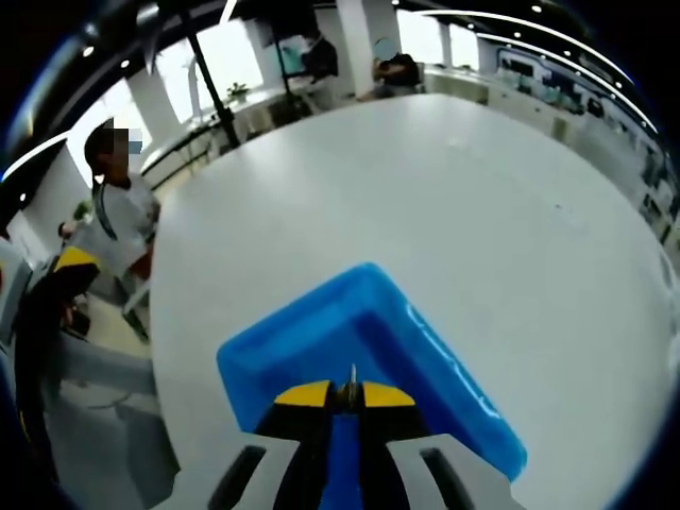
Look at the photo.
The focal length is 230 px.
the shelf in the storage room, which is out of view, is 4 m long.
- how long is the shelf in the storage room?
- the shelf in the storage room is 4 m long.
- What's the distance to the surface at (409, 310) from the camera position (inches)?
- 4.8 in
- Distance, the container at (319, 340) to the surface at (327, 153) (inches)?
- 13.4 in
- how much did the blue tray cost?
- can't tell from the photo
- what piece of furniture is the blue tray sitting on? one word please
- table
- distance the surface at (343, 353) and the surface at (315, 253)
Report lengths in inches.
- 4.3 in
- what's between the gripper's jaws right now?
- there's a slim blue thing with a thin pointed tip between the jaws, but it's not clear what it is.
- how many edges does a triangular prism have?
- a triangular prism has nine edges.
- Tell me the distance from the viewpoint to the container at (319, 340). Report lengths in inches.
- 6.7 in
